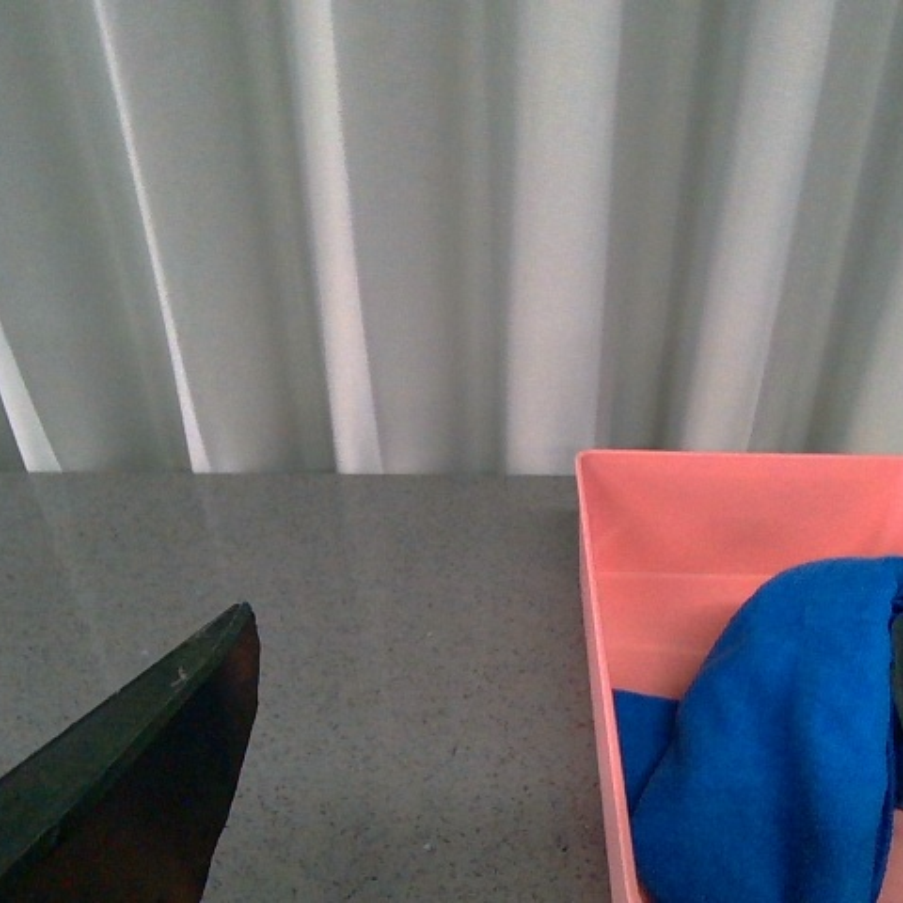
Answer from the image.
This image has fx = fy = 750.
The bright blue fuzzy microfibre towel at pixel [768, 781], left of the hand or right of it?
right
Does the TCP fall short of the bright blue fuzzy microfibre towel after 27cm along its heading? Write 1 for yes and 0 for no.
0
In the end effector frame, what up/down move lines me up with the bright blue fuzzy microfibre towel (centimeters)? Round it. Just the number. Use signs: + is up.
-24
